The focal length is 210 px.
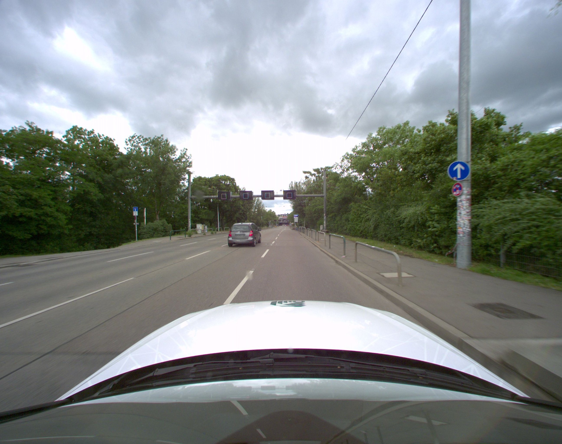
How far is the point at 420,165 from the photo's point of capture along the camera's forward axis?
1022 cm

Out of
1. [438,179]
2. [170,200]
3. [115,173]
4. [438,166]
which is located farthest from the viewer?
[170,200]

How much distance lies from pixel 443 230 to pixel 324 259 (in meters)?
4.82

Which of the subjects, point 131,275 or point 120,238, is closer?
point 131,275

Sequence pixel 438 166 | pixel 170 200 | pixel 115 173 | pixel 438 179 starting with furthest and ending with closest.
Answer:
pixel 170 200 > pixel 115 173 > pixel 438 166 > pixel 438 179

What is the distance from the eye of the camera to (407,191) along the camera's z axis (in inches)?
490

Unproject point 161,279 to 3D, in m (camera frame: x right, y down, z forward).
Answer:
(-3.42, 1.60, 5.84)

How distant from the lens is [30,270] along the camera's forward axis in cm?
744

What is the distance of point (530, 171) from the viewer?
20.0 ft

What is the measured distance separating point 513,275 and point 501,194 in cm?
319

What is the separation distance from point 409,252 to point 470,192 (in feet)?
10.5

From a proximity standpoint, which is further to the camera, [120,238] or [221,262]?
[120,238]

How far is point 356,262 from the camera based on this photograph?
24.9 feet

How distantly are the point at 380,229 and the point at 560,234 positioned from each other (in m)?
9.41

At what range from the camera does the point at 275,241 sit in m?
17.7

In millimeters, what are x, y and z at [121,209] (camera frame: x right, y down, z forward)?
(-27553, -1952, 35352)

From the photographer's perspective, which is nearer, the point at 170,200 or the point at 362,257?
the point at 362,257

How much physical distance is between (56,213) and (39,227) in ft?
15.5

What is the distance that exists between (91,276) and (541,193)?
14.5m

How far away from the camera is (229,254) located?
10504 millimetres

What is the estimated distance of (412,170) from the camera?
10352mm

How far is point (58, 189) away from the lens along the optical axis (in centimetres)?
2098

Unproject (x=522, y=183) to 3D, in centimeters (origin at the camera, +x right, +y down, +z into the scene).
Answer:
(720, -112, 636)
